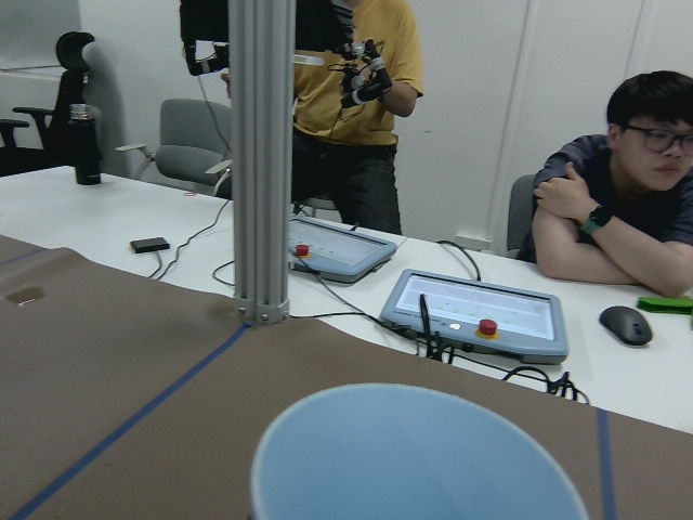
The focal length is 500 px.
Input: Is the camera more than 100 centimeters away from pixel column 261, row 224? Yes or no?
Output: no
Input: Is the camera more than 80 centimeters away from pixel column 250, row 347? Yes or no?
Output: no
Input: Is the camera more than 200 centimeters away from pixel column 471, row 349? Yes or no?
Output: no
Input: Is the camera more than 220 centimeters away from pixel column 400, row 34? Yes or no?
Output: no
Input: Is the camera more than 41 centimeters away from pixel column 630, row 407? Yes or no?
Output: yes
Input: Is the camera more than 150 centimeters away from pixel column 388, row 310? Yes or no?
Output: no
